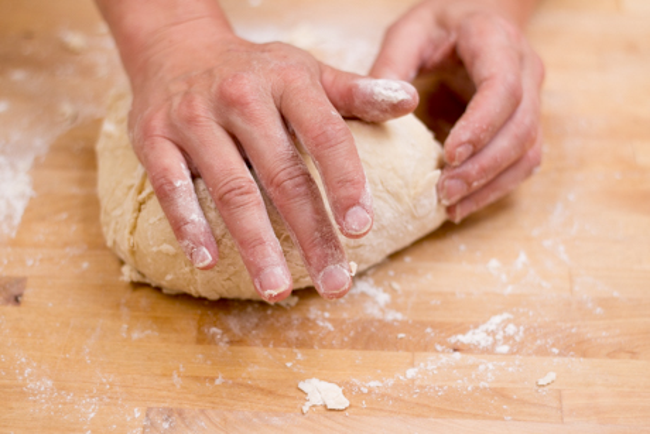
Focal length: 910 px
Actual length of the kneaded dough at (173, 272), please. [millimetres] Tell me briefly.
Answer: The longest measurement of the kneaded dough at (173, 272) is around 235 millimetres.
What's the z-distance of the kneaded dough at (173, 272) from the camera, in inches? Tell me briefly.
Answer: Seen from the camera, the kneaded dough at (173, 272) lies at a depth of 24.6 inches.
